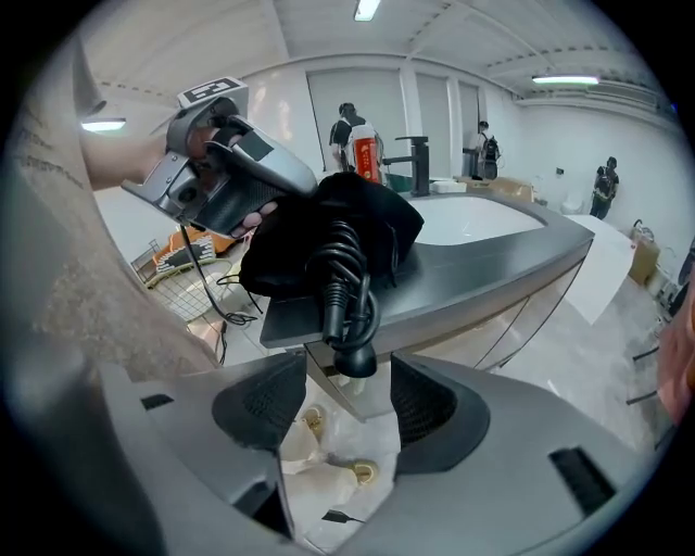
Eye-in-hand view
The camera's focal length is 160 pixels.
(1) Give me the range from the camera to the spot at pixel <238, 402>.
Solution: ~45 millimeters
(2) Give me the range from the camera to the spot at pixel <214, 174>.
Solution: ~125 millimeters
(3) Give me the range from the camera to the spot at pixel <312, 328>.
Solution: ~140 millimeters
